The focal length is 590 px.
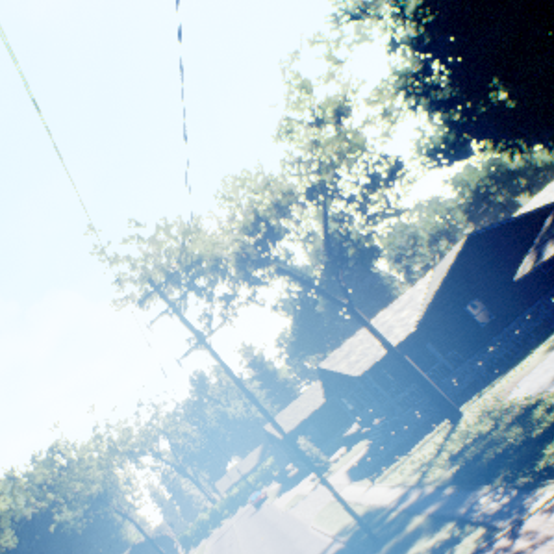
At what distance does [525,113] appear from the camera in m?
47.3

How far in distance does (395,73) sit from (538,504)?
37.5 m

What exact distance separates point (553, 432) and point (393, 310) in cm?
2453

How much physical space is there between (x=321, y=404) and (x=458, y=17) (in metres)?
35.0

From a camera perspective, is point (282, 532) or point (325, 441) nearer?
point (282, 532)

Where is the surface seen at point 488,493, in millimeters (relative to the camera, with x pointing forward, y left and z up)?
(16168, -5566, -5895)

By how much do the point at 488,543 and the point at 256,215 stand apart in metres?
20.7

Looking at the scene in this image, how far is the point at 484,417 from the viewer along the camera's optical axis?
24.9 meters

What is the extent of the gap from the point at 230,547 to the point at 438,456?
31.5m

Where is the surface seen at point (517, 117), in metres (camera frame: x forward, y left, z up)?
(47.24, -15.86, 10.10)

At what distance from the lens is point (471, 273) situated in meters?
39.0

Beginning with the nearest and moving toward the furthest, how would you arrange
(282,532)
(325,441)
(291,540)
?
(291,540)
(282,532)
(325,441)

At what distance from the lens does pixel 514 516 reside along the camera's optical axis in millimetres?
13590

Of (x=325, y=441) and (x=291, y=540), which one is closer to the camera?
(x=291, y=540)

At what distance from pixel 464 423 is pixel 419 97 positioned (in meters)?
27.0

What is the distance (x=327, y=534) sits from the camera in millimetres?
25621

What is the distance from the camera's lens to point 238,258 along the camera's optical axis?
30.9m

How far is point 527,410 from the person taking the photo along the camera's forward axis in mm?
21326

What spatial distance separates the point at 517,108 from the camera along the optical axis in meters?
47.7

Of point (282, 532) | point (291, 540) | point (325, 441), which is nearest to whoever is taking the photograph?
point (291, 540)

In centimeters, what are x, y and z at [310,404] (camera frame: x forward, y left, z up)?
(6445, -342, -1417)

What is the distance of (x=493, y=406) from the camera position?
26075 millimetres
